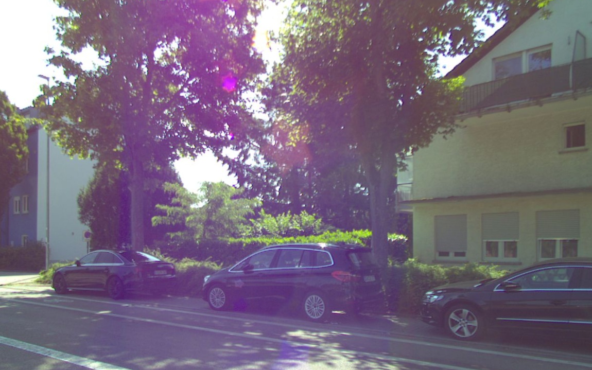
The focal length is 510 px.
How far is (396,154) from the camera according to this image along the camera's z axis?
43.3 ft

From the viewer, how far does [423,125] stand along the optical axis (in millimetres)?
12739

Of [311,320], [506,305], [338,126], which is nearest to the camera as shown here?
[506,305]

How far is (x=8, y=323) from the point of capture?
883 cm

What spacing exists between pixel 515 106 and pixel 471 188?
131 inches

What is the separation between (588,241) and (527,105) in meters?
4.56

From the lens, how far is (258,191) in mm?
34328

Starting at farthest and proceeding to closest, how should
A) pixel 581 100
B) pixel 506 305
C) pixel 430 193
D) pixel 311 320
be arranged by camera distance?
1. pixel 430 193
2. pixel 581 100
3. pixel 311 320
4. pixel 506 305

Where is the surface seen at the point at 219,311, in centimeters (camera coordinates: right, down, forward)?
(-185, 294, 1202)

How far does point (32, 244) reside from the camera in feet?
106

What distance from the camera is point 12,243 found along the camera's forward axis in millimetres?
34190

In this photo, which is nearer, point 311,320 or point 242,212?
point 311,320

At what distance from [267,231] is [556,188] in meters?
12.4

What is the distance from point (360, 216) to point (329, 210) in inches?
201

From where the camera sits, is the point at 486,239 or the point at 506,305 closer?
the point at 506,305

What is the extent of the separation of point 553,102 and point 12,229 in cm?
3326

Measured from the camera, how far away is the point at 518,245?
18.6 meters

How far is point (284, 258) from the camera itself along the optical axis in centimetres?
1143

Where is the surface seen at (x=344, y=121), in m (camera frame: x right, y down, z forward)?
(1.10, -1.46, 12.65)

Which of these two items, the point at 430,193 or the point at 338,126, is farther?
the point at 430,193

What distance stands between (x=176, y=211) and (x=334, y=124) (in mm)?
11811

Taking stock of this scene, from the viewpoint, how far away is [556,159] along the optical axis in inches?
713

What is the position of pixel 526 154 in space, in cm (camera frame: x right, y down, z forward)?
(772, -96, 1873)
